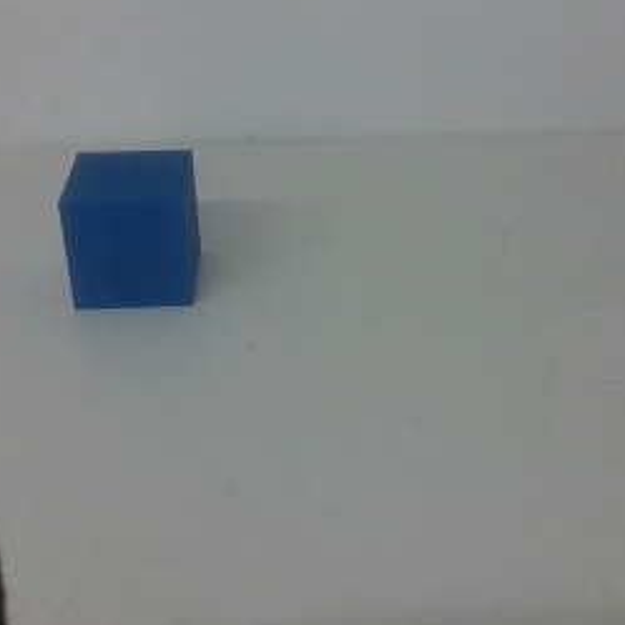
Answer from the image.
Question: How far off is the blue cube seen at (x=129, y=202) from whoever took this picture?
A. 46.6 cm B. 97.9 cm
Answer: A.

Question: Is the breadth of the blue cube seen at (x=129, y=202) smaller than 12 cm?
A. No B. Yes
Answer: B.

